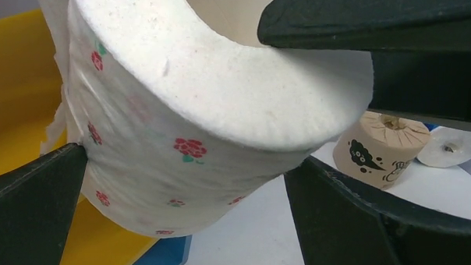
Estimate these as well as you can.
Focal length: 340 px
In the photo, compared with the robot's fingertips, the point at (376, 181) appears lower.
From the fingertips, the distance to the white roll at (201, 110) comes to 0.067m.
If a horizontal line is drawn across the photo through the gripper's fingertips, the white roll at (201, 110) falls above it.
